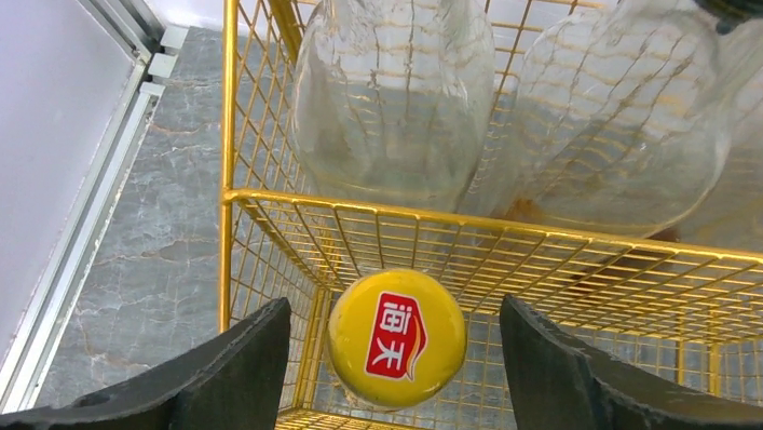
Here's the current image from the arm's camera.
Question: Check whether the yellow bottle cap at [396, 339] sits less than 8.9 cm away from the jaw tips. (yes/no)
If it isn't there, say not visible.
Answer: Yes

